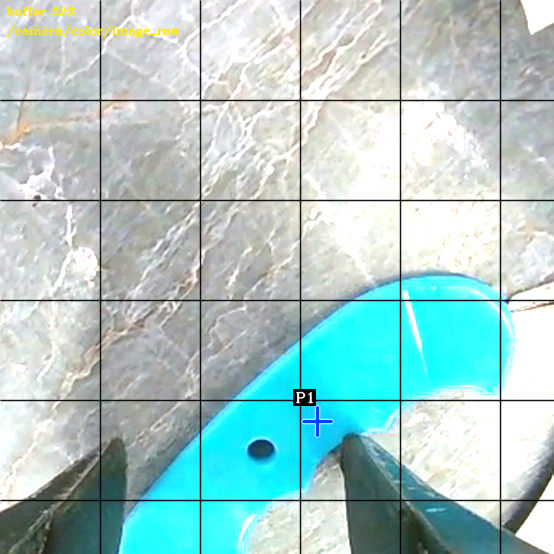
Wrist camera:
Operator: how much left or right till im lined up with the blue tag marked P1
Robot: 1.8 cm to the right.
